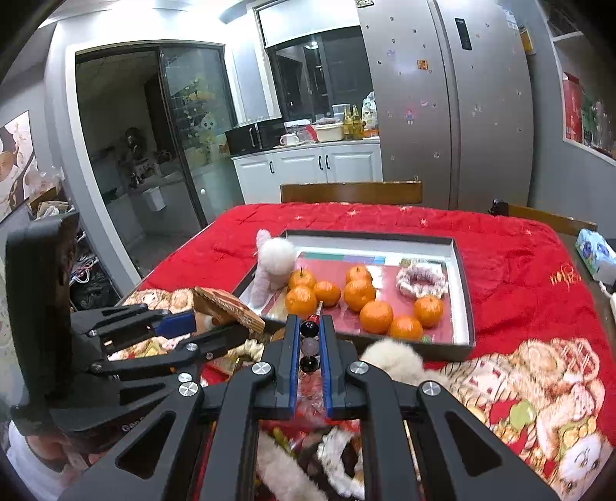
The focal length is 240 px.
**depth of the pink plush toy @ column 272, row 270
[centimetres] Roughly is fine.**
about 33cm

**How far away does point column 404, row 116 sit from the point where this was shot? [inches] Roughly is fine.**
about 37in

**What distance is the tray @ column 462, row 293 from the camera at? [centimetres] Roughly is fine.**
about 26cm

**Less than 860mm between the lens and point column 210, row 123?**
no

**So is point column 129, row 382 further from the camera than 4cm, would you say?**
yes

